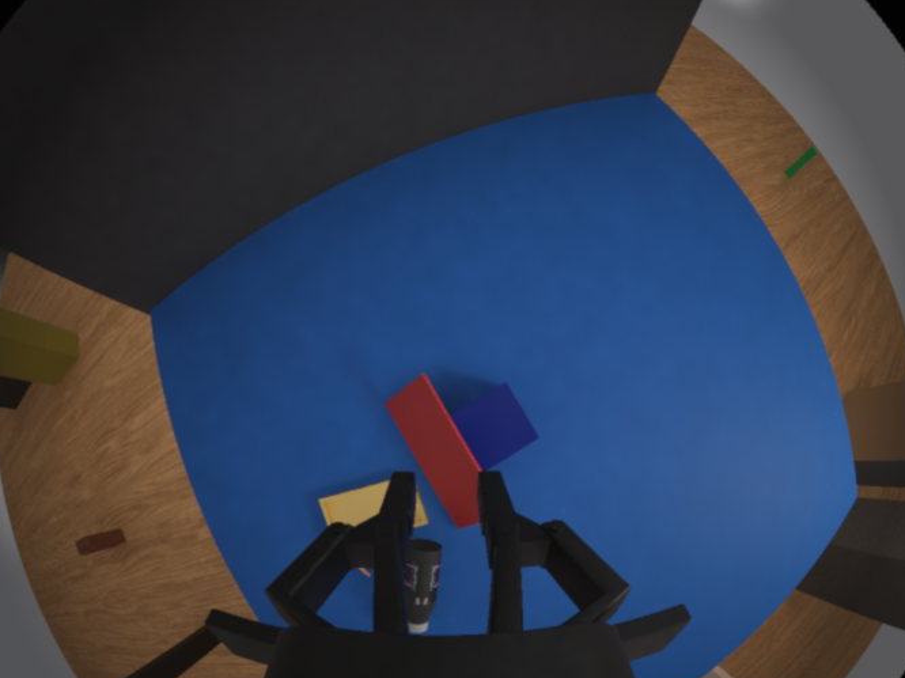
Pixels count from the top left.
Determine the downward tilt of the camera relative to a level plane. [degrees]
~76°
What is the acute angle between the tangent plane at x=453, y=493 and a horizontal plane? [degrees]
~38°
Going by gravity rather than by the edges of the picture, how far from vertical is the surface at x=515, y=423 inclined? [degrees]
~90°
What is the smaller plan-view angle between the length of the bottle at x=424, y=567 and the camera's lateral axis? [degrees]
~84°
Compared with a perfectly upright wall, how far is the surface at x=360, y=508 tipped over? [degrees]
~90°
